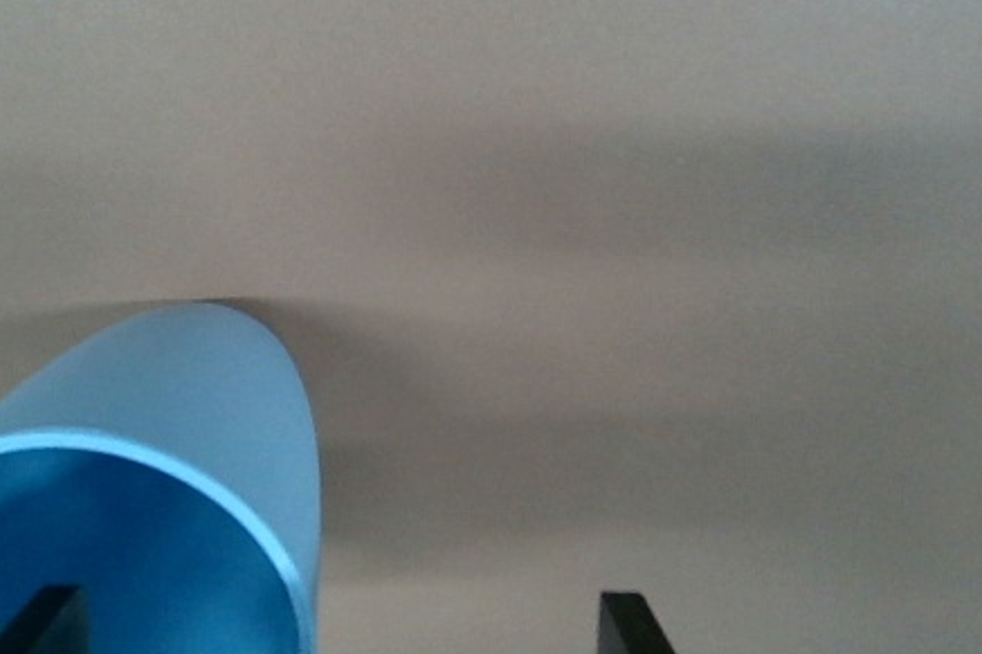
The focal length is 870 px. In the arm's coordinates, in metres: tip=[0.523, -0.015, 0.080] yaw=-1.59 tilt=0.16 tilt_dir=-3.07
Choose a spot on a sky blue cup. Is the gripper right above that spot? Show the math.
Sky blue cup: at (144, 504)
Going straight down, the gripper lands at: (361, 420)
Gap right in the image ~ -0.059 m
Gap up in the image ~ -0.015 m
Image right, in the arm's axes = (cos(yaw), sin(yaw)) = (cos(-1.59), sin(-1.59)) = (-0.019, -1.000)
Image up, in the arm's axes = (-sin(yaw), cos(yaw)) = (1.000, -0.019)
Move = gap right * image right + gap up * image up = -0.059 * (-0.019, -1.000) + (-0.015) * (1.000, -0.019) = (-0.014, 0.059) m
New position = tip + move = (0.523, -0.015) + (-0.014, 0.059) = (0.509, 0.044) m
Length of the move = sqrt((-0.014)**2 + 0.059**2) = 0.061 m
Lined up (within 0.02 m)? 0.061 >= 0.02, so no
